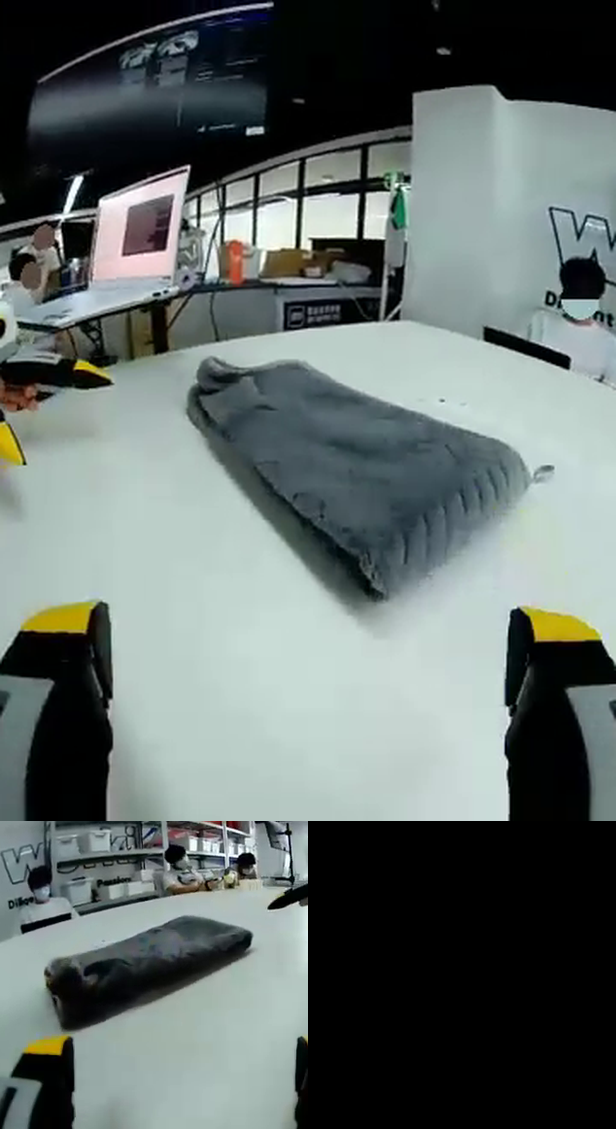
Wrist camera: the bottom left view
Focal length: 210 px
- depth of the white table at (209, 1053)
(Unit: millimeters)
- 178 mm.
- In three-dimensional space, how far apart are the dark grey towel at (146, 964) and the white table at (209, 1053) (millimeters)?
- 146 mm.
- What's the z-distance of the dark grey towel at (146, 964) from the camera (millimeters)?
- 277 mm.
- Compute the norm of the vector from the spot at (114, 1073) to the spot at (212, 997). (Unit: millimeters)
- 155 mm.
- Would you say the spot at (267, 849) is behind the spot at (68, 922), depth-wise, from the camera's view? Yes or no?
- Yes.
- How far off is the spot at (114, 1073) from whoever took this picture (millimeters)?
- 174 mm.
